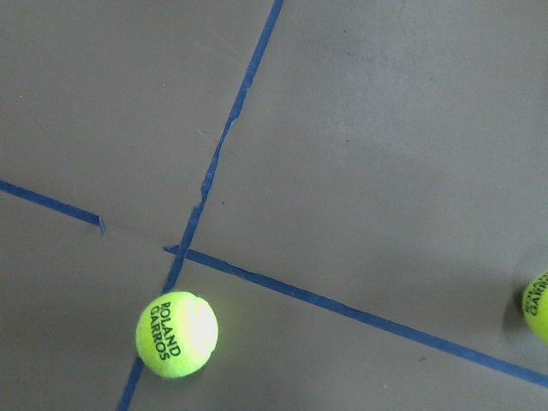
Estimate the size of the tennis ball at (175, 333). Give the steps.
Physical size ≈ 6.4 cm
Edge pixels: (141, 316), (210, 351)
Size in the image = sqrt((210 - 141)^2 + (351 - 316)^2) = 77 px
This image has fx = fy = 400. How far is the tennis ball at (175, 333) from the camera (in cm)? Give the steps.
Depth = focal length * physical size / size in the image = 400 * 6.4 / 77 = 33.2 cm
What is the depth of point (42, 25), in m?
0.430
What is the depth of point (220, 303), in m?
0.378
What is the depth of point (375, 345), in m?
0.366
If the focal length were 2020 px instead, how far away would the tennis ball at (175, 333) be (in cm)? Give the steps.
Depth = focal length * physical size / size in the image = 2020 * 6.4 / 77 = 167.9 cm
